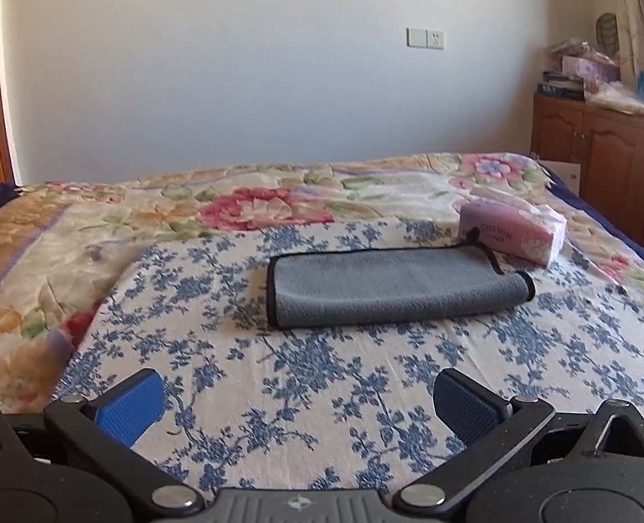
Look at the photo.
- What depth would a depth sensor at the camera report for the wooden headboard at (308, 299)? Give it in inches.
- I don't see the wooden headboard anywhere in the frame.
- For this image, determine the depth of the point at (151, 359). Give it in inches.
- Estimated at 14.1 inches.
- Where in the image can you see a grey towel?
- (394, 286)
